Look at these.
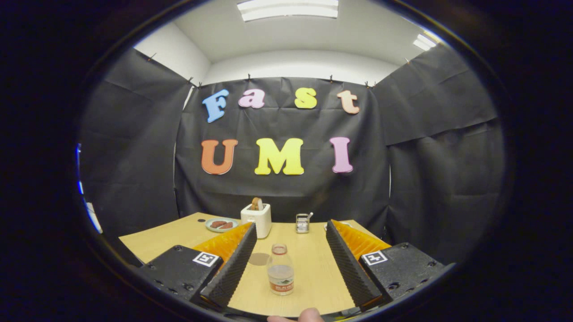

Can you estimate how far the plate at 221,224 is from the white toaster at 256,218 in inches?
approx 10.0in
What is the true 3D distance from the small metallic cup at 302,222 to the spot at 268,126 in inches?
roughly 32.0in
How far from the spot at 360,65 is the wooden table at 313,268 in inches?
About 100.3in.
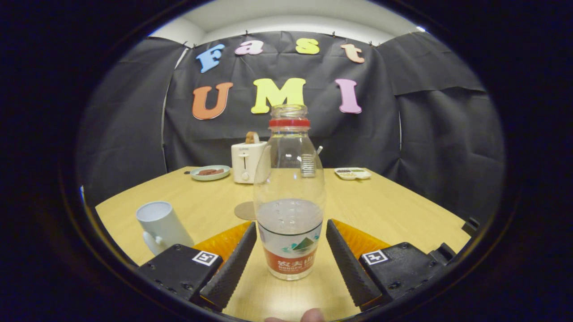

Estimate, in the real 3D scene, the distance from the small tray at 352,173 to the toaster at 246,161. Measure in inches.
It comes to 15.4in.
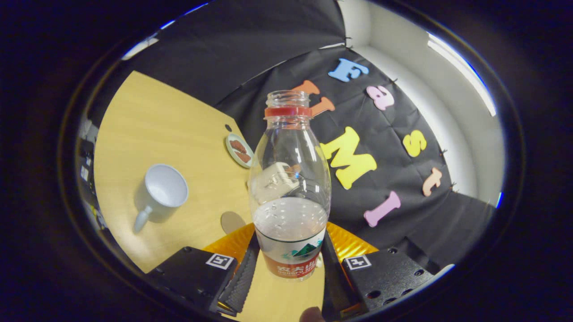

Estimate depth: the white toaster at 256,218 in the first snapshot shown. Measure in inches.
24.1in, roughly.
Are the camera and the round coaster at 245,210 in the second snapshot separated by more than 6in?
yes
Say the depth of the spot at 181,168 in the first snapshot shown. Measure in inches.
It's roughly 40.3in from the lens.
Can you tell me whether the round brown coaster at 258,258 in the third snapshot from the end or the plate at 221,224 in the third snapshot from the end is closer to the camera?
The closer one is the round brown coaster.
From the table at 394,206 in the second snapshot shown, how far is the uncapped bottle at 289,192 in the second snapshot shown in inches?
roughly 13.7in
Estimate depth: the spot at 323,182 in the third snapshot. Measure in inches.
That's 3.7in.
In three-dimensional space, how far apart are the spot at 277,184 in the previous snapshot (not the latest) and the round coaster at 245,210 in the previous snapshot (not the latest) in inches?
About 10.3in, straight-line.
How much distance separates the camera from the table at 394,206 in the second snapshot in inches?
It's roughly 11.8in from the lens.
